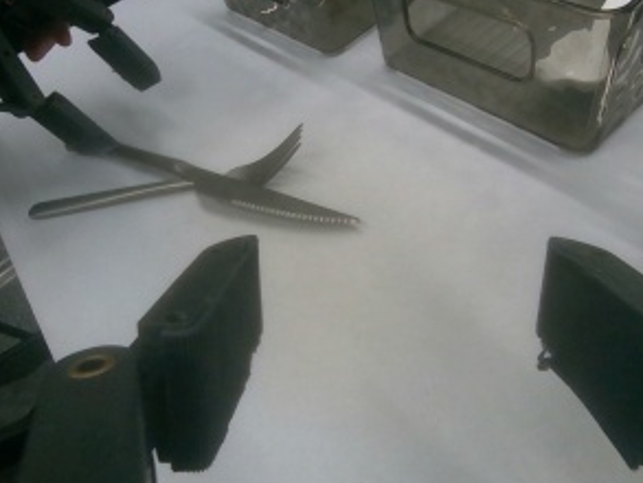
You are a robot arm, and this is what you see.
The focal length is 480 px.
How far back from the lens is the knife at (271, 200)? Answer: 10.2 inches
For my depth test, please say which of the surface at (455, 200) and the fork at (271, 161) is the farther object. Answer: the fork at (271, 161)
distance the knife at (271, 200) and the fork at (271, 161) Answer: 1.5 inches
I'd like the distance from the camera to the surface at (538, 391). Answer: 6.8 inches
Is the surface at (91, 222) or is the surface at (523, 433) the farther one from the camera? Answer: the surface at (91, 222)
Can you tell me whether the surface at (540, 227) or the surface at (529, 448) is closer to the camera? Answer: the surface at (529, 448)
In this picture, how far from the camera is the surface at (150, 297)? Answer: 9.9 inches
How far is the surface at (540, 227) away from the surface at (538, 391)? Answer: 3.0 inches
